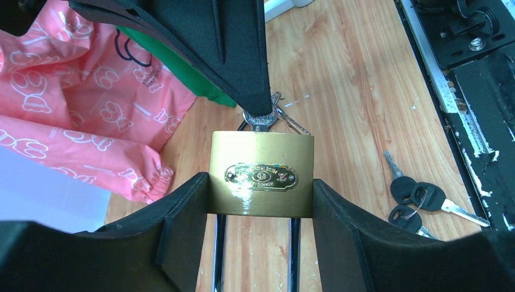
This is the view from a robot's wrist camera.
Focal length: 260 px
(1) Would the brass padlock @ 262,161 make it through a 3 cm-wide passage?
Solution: no
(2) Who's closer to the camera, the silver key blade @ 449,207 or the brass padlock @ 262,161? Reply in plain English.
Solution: The brass padlock is the nearer one.
